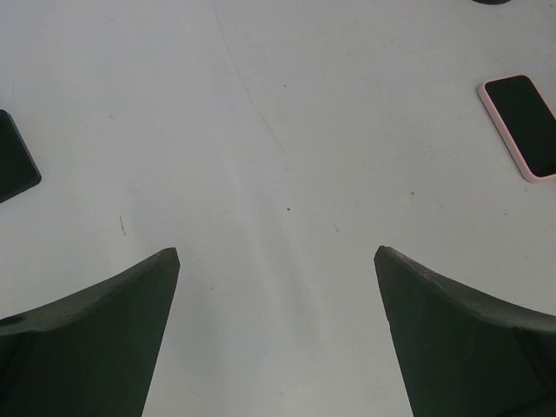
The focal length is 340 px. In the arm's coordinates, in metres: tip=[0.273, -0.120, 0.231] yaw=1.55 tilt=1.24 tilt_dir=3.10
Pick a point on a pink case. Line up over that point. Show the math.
Pink case: at (497, 119)
Spot straight below the gripper: (272, 303)
Gap right in the picture ≈ 0.296 m
Gap up in the picture ≈ 0.230 m
Picture right, in the arm's axes = (cos(yaw), sin(yaw)) = (cos(1.55), sin(1.55)) = (0.021, 1.000)
Picture up, in the arm's axes = (-sin(yaw), cos(yaw)) = (-1.000, 0.021)
Move = gap right × picture right + gap up × picture up = 0.296 × (0.021, 1.000) + 0.230 × (-1.000, 0.021) = (-0.224, 0.301) m
Goal = tip + move = (0.273, -0.120) + (-0.224, 0.301) = (0.049, 0.181) m
Length of the move = √((-0.224)² + 0.301²) = 0.375 m
Already lined up (within 0.02 m)? 0.375 ≥ 0.02, so no
